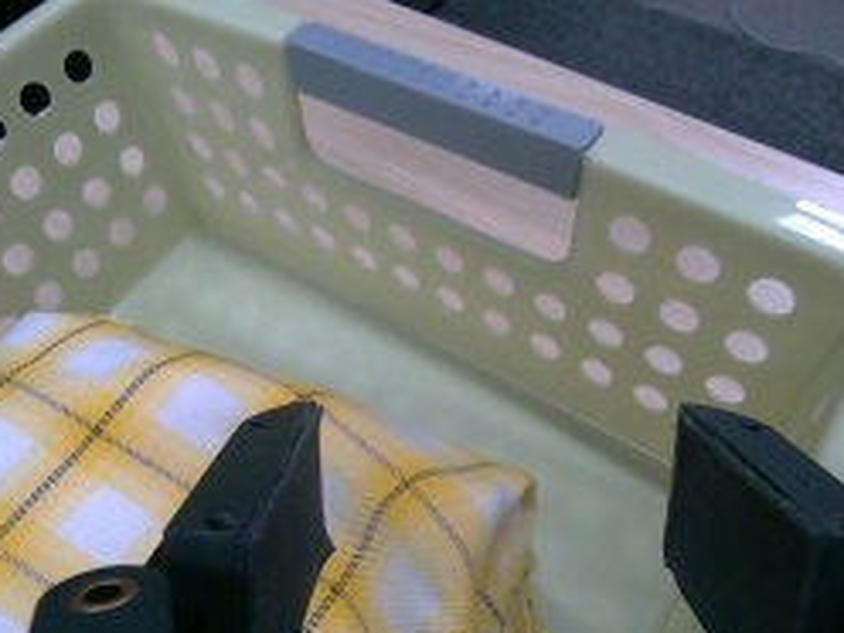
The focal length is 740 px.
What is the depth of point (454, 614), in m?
0.121
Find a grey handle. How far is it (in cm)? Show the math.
Location: (525, 137)
Opposite edges: (425, 138), (449, 74)
Size in pixels = √((449 − 425)² + (138 − 74)²) = 68 px
Actual size ≈ 1.4 cm
Distance from the camera = focal length × actual size ÷ size in pixels = 740 × 1.4 ÷ 68 = 15.2 cm
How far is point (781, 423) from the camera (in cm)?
15.5
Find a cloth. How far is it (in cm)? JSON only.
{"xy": [28, 495], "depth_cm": 14.5}
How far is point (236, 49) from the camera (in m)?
0.185
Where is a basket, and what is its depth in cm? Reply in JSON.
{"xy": [100, 178], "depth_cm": 21.9}
